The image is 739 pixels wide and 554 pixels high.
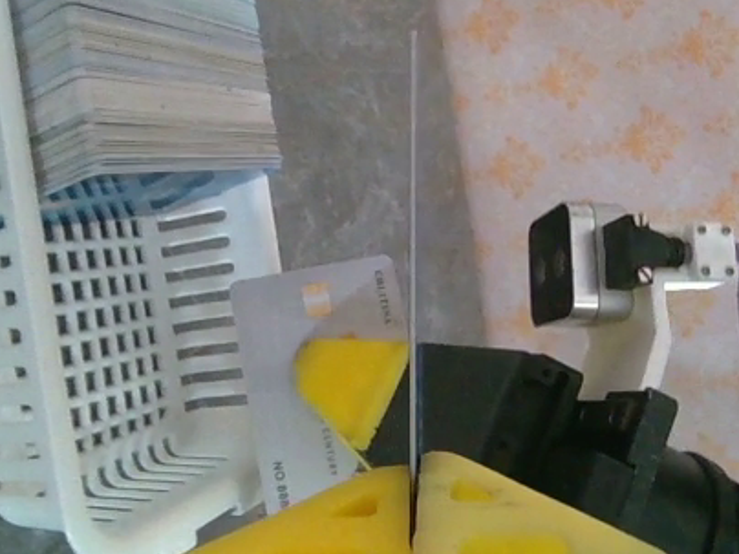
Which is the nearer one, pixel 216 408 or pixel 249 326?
pixel 249 326

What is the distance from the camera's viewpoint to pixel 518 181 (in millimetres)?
663

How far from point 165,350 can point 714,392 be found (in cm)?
49.3

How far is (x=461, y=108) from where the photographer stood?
2.259 ft

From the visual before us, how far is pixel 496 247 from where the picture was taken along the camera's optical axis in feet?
2.208

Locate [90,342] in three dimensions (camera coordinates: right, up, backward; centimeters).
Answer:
(-8.8, -2.1, -23.5)

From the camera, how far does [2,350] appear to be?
19.1 centimetres

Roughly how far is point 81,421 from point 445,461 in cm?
17.3

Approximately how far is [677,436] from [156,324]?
0.497 m

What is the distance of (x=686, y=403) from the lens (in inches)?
23.68

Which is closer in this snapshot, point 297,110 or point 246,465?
point 246,465

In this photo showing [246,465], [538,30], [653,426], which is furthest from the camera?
[538,30]

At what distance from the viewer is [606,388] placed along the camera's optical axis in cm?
22.9

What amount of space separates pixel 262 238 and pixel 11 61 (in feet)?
0.351

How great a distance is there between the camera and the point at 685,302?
60.0 cm

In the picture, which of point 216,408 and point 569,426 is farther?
point 216,408

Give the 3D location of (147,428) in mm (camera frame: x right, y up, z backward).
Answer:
(-75, -51, -254)

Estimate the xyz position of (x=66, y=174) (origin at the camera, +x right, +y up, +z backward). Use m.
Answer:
(-0.073, 0.025, -0.176)

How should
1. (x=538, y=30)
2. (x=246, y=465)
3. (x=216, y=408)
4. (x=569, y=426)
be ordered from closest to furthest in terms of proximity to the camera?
(x=569, y=426) < (x=246, y=465) < (x=216, y=408) < (x=538, y=30)

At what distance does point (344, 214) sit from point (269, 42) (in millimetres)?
104

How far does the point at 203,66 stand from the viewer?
215 millimetres

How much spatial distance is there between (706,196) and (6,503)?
563 mm

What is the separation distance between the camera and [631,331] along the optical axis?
0.231m
